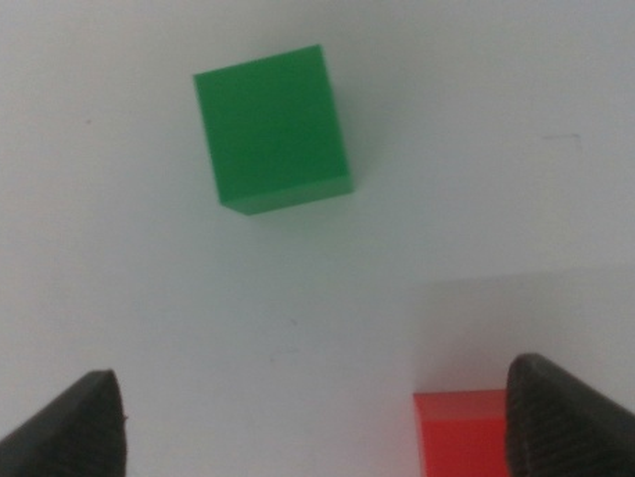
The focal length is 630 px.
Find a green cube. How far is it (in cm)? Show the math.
Pixel: (265, 97)
Edge pixels: (210, 147), (336, 118)
Apparent size = √((336 − 210)² + (147 − 118)²) = 129 px
True size ≈ 4.6 cm
Depth = focal length × true size / apparent size = 630 × 4.6 / 129 = 22.5 cm
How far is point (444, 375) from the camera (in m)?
0.269
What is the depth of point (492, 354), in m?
0.269
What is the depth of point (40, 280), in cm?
28.9
